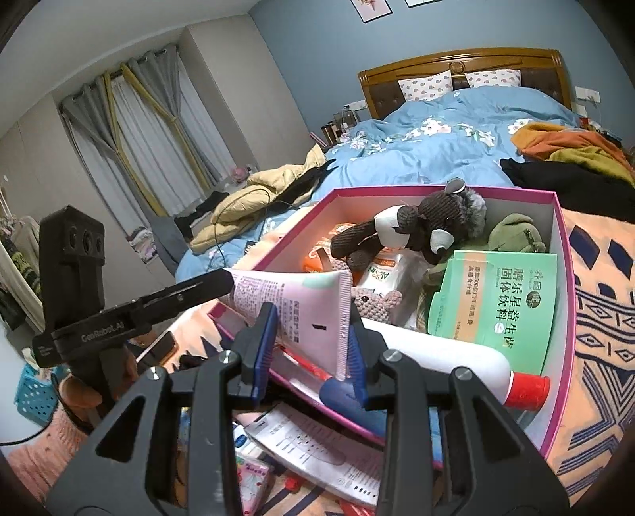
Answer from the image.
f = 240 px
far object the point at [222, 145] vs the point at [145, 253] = The point at [222, 145]
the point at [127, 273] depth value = 64.3 inches
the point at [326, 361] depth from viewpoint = 4.1 inches
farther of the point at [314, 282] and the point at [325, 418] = The point at [325, 418]
